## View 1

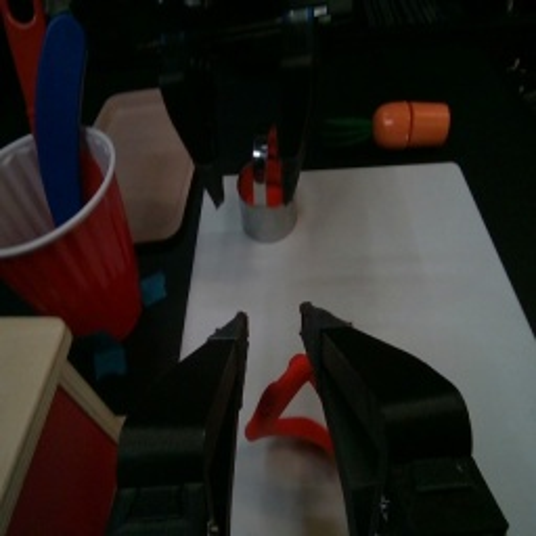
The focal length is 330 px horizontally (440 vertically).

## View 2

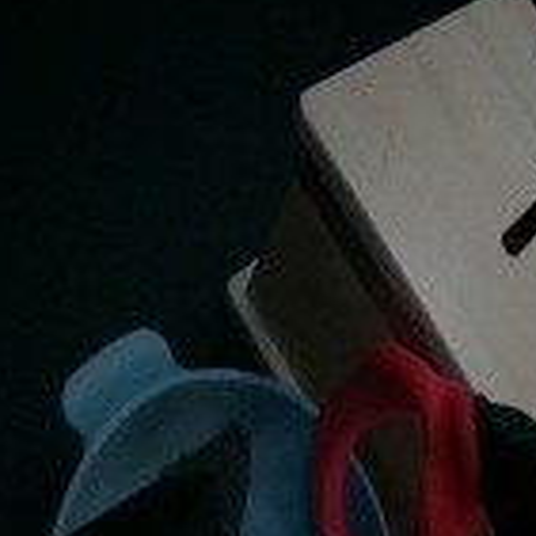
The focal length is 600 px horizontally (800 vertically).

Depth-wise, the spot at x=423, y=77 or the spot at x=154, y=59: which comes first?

The spot at x=423, y=77

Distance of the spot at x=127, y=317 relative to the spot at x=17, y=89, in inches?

Roughly 3.9in

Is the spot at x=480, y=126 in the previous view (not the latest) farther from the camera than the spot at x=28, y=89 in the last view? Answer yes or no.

Yes

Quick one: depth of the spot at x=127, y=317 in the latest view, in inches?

Roughly 10.8in

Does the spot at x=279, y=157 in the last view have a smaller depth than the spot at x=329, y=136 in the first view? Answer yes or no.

Yes

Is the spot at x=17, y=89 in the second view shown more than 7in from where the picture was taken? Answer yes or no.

Yes

